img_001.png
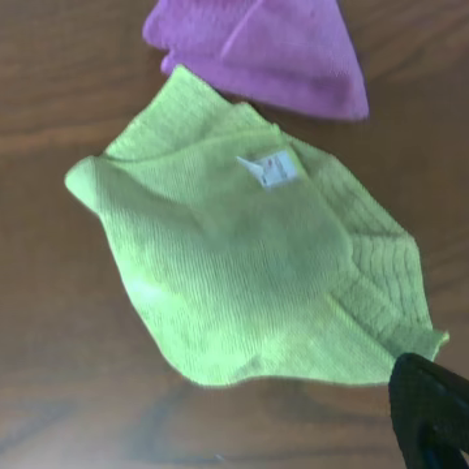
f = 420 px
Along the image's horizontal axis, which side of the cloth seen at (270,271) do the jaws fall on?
left
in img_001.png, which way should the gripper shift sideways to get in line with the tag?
right
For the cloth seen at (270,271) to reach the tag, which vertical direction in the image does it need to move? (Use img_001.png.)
up
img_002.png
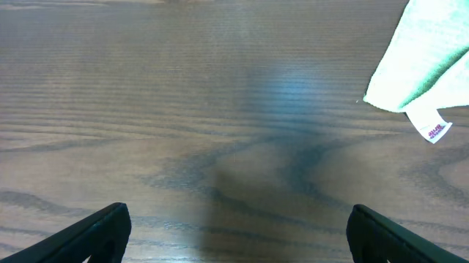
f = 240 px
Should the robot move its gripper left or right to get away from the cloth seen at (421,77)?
left
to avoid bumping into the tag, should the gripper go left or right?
left
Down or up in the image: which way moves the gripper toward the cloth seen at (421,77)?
up
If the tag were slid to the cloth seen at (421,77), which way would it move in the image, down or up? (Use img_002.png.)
up
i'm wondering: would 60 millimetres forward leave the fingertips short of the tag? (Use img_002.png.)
yes
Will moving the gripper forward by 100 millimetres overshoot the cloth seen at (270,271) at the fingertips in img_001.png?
no
